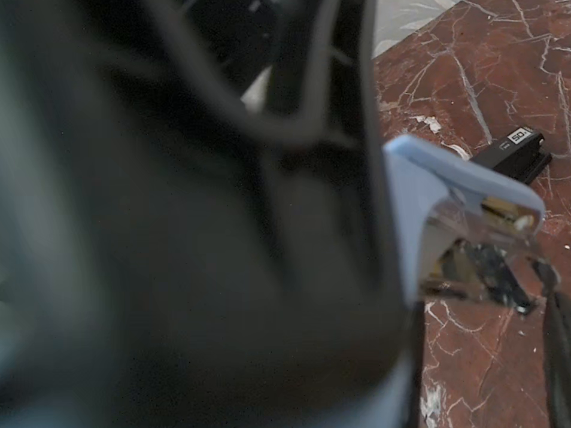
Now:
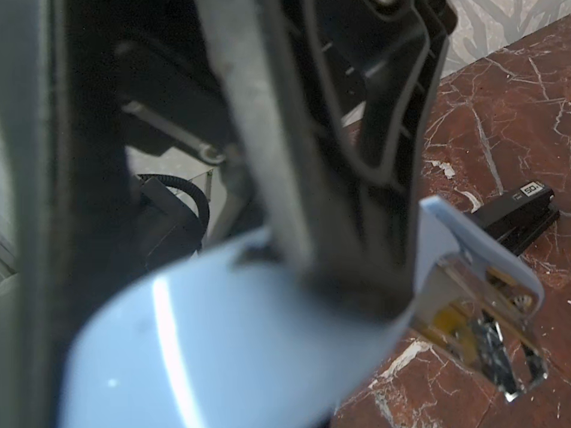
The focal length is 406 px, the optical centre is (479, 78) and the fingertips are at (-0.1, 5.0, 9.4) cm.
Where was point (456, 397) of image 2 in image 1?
[458, 357]
